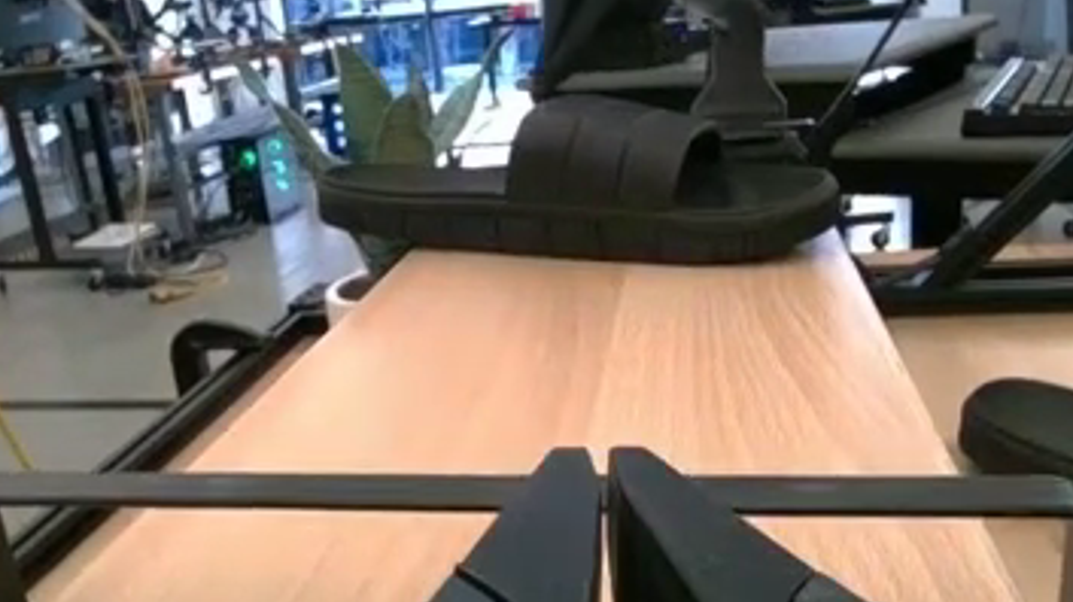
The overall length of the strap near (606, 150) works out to nine centimetres.
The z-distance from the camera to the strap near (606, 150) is forty-two centimetres.
